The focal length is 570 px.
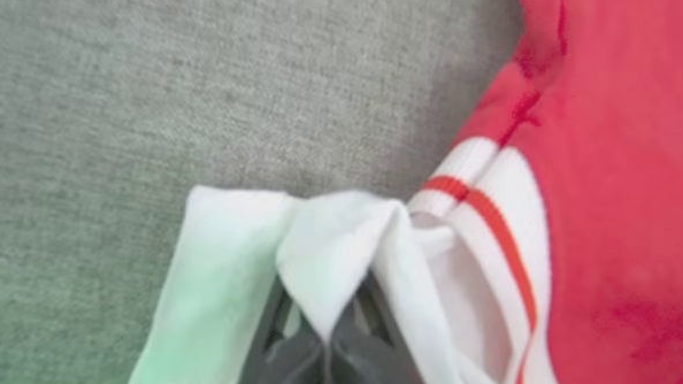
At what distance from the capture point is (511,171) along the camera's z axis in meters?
0.12

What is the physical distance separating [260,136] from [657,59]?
10.6 cm

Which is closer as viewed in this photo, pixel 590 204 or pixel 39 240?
pixel 39 240

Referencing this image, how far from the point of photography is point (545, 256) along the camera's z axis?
0.12m

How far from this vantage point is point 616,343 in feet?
0.41

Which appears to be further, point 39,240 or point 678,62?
point 678,62

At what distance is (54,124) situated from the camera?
0.324ft

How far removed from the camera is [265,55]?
0.11 meters

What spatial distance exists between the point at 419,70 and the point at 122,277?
0.244 ft

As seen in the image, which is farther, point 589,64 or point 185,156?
point 589,64

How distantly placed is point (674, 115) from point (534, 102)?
4.5 cm

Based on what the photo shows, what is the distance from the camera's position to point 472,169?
11.3 cm

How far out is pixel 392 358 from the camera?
7.3 cm

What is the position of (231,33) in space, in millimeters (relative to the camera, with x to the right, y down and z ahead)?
(-22, -32, 112)

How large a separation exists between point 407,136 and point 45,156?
0.07 m

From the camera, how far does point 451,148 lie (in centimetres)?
12.0

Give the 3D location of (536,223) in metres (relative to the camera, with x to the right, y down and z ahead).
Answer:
(0.039, 0.006, 0.116)

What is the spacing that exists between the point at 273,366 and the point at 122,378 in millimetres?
40

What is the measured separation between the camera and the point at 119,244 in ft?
0.33

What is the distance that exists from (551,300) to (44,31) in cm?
11.1

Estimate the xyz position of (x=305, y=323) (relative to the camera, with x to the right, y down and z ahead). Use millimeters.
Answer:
(-5, 18, 79)
